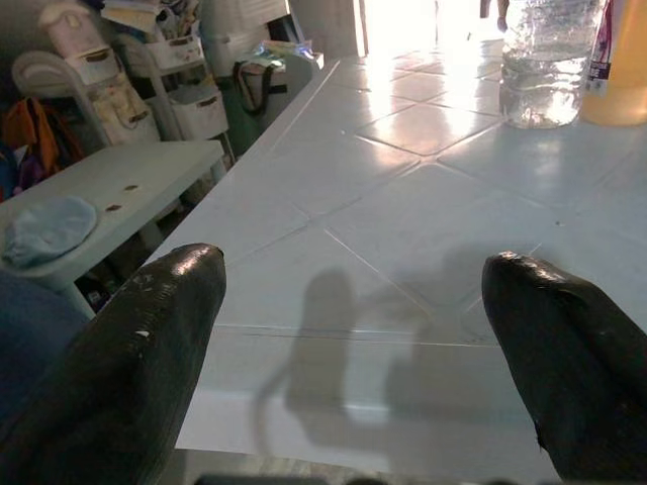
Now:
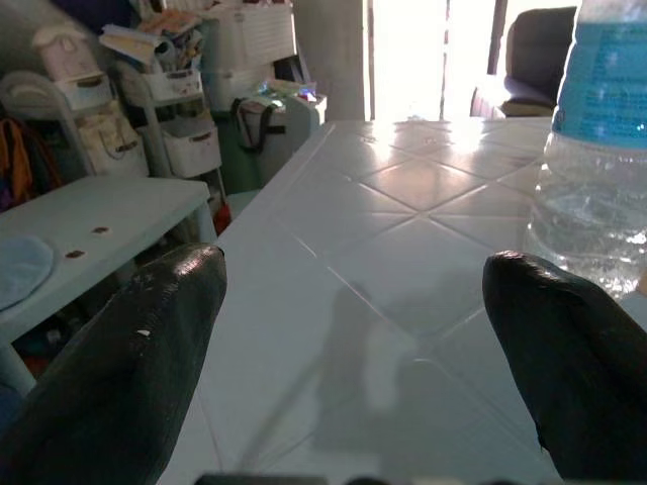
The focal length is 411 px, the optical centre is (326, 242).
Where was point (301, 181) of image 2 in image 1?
[319, 97]
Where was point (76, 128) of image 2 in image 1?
[90, 103]
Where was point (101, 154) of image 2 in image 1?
[116, 125]
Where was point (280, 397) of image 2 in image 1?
[334, 191]
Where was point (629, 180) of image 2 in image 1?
[564, 23]
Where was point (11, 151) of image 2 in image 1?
[36, 126]
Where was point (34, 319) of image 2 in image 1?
[90, 262]
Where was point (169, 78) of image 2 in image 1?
[171, 45]
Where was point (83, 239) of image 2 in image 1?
[118, 196]
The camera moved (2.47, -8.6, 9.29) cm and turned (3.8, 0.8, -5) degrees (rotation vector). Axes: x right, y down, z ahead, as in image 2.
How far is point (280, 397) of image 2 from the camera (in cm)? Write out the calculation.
In image 1: (334, 191)
Lens distortion: small
Corrected for the turn = (334, 191) rotated by (-3.8, -0.8, 5) degrees = (331, 219)
Parallax in y = 219 - 397 = -178 px
Pixels from centre = 219 - 242 = -23 px
Depth = (focal length × move down - pixels from centre × move ahead) / parallax = (411 × (-8.6) - (-23) × 9.29) / (-178) = (-3534.6 - (-213.67)) / (-178) = -3320.93 / (-178) = 18.7 cm
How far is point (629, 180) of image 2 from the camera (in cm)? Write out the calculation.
In image 1: (564, 23)
Lens distortion: small
Corrected for the turn = (564, 23) rotated by (-3.8, -0.8, 5) degrees = (566, 79)
Parallax in y = 79 - 180 = -101 px
Pixels from centre = 79 - 242 = -163 px
Depth = (focal length × move down - pixels from centre × move ahead) / parallax = (411 × (-8.6) - (-163) × 9.29) / (-101) = (-3534.6 - (-1514.27)) / (-101) = -2020.33 / (-101) = 20.0 cm
